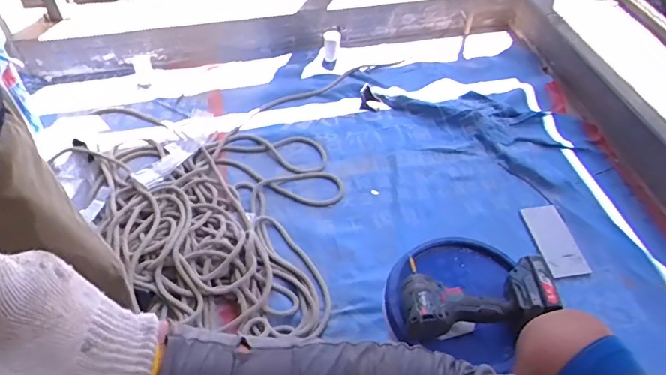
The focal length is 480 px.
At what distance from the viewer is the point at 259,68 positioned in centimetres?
161.6

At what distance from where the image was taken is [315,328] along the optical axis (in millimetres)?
1031

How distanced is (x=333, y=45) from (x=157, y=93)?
597mm

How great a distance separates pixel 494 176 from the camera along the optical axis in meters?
1.27

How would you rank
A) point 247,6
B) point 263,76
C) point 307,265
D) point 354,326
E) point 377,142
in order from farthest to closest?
point 247,6, point 263,76, point 377,142, point 307,265, point 354,326

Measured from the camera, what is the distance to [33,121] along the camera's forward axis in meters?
1.37

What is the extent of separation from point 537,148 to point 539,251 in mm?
325

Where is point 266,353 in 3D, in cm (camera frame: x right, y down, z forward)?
(-4.9, 12.2, 35.4)

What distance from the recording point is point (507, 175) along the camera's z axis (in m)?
1.26

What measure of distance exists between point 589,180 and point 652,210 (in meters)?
0.16

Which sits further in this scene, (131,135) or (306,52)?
(306,52)

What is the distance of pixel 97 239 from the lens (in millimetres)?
469

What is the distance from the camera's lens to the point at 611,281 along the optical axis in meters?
1.06

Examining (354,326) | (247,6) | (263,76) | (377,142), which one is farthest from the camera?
(247,6)

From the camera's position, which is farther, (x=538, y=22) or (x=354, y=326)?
(x=538, y=22)

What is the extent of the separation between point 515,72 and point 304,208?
81.8 cm

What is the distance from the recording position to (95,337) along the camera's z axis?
0.29m

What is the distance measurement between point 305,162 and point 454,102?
1.550ft

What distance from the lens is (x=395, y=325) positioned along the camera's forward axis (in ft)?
2.60

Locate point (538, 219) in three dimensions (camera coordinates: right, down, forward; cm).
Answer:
(48.8, 7.6, 114.6)

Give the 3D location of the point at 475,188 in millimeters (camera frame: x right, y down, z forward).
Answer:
(365, 3, 1232)

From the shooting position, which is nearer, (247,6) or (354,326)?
(354,326)

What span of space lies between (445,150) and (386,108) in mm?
238
